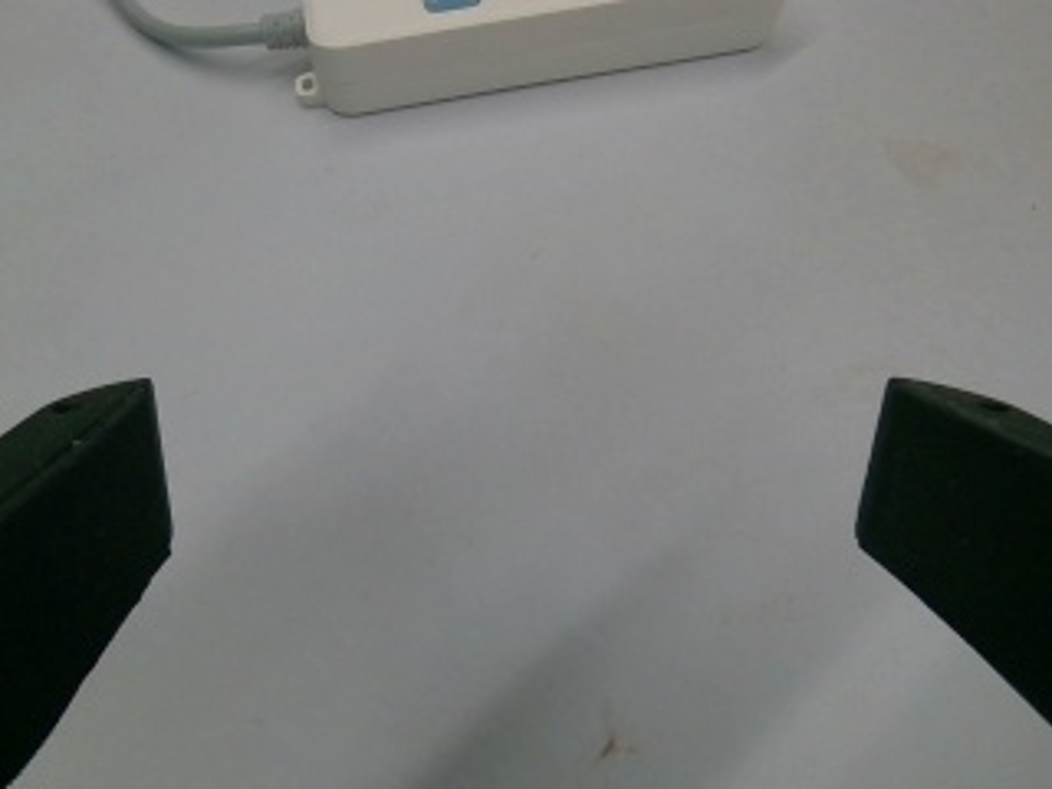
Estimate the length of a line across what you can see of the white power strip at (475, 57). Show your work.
True size ≈ 13.6 cm
Opposite edges: (313, 57), (698, 57)
Size in the image = 698 - 313 = 385 px
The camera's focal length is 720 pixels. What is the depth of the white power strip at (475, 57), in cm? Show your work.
Depth = focal length × true size / size in the image = 720 × 13.6 / 385 = 25.4 cm
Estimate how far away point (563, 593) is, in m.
0.170
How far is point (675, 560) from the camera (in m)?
0.172
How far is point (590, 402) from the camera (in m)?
0.195
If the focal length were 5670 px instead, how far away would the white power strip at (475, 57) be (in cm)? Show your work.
Depth = focal length × true size / size in the image = 5670 × 13.6 / 385 = 200.3 cm
